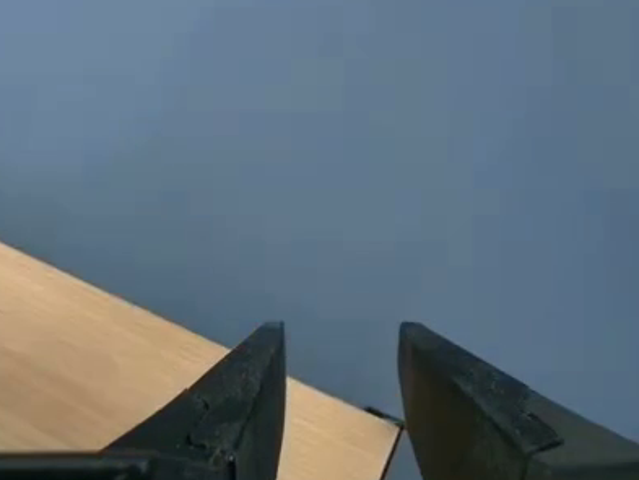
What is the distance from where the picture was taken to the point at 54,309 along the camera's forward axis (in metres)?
0.236

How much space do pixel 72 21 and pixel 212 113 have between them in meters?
0.103

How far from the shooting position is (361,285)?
30.4 centimetres

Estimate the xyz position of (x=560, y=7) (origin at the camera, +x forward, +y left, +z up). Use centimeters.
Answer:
(35.5, -15.8, 15.3)

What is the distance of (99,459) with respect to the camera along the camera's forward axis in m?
0.034

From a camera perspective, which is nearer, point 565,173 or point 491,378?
point 491,378

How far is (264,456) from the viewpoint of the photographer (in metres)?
0.076

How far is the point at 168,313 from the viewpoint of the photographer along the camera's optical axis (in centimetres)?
28.9

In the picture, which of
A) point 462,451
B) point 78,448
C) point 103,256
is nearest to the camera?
point 462,451

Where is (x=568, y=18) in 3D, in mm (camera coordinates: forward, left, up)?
(354, -163, 145)

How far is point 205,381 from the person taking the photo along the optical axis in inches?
2.98

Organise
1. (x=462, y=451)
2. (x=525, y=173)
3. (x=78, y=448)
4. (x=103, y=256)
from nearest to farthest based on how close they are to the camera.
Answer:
(x=462, y=451), (x=78, y=448), (x=103, y=256), (x=525, y=173)

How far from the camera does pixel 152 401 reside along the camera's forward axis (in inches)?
9.18

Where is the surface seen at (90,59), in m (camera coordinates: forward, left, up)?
(0.312, 0.138, 0.109)

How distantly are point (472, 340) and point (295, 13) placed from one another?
0.227 m

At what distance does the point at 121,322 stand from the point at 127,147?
116mm

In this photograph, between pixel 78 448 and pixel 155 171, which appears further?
pixel 155 171

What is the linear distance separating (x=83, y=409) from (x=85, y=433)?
11 mm

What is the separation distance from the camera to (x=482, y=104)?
334 millimetres

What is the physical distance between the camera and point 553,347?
30.8 centimetres

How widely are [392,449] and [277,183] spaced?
0.519 ft

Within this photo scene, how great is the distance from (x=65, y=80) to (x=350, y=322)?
22.0 centimetres
